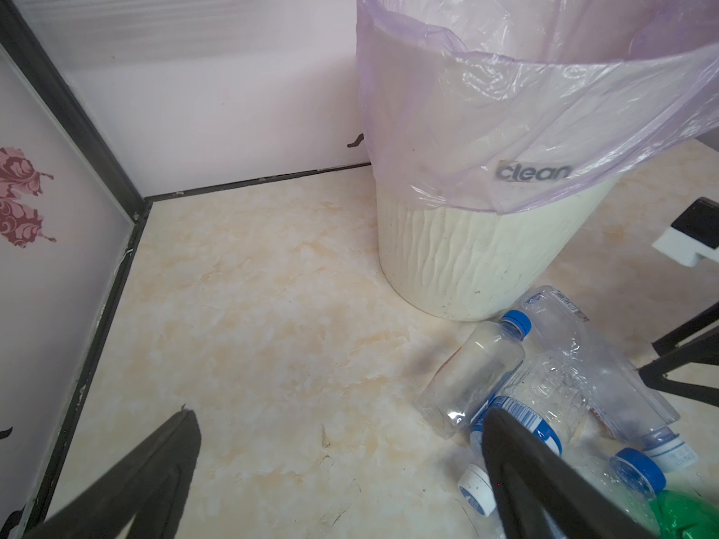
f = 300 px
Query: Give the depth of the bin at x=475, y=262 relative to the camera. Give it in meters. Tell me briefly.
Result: That's 0.311m.
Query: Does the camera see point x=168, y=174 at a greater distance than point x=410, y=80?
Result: Yep.
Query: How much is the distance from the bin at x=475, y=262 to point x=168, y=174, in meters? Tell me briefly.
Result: My estimate is 0.593m.
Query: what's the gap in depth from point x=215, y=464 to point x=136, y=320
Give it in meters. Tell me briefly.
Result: It's 0.098m farther away.
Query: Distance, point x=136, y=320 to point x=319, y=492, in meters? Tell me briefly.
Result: Close to 0.332m.
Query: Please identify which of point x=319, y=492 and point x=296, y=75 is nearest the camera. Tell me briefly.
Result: Point x=319, y=492 is the nearer one.
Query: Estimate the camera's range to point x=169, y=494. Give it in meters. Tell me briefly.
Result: Point x=169, y=494 sits about 0.082m away.
